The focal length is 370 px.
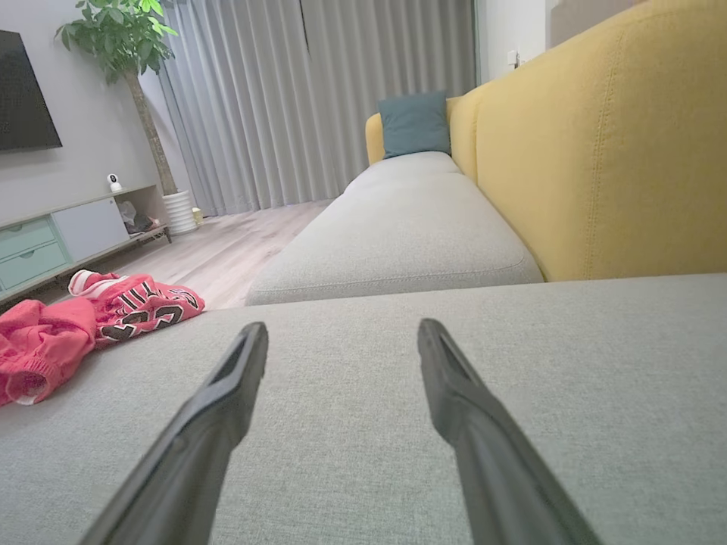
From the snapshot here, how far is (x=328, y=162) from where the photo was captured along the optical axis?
12.487 feet

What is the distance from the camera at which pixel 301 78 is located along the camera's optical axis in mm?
3581

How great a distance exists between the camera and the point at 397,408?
0.886 ft

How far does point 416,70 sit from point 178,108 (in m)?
2.382

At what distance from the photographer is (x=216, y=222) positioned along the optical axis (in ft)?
12.139

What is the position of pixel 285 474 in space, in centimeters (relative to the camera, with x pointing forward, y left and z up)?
(23.1, 5.1, -13.2)

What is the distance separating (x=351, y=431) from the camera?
0.257 m

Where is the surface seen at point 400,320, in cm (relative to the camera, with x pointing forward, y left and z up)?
(39.8, -3.9, -5.2)

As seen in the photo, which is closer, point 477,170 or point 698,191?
point 698,191

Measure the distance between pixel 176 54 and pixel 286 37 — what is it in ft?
3.687

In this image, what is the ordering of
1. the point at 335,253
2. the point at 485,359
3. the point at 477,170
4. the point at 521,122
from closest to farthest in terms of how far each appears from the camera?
the point at 485,359 → the point at 335,253 → the point at 521,122 → the point at 477,170

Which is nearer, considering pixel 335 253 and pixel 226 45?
pixel 335 253

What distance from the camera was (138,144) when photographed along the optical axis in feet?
10.835

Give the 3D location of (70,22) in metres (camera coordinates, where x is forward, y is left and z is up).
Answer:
(2.678, 2.182, 1.875)

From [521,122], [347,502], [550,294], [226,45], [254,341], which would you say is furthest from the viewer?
[226,45]

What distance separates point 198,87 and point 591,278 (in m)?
4.133

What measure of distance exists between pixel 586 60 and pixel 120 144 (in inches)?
140.97

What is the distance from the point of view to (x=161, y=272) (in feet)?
7.312

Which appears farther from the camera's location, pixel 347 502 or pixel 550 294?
pixel 550 294

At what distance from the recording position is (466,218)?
0.857 m

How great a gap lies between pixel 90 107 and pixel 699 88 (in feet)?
11.942

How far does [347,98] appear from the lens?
141.64 inches

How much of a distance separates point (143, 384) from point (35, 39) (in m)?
3.384
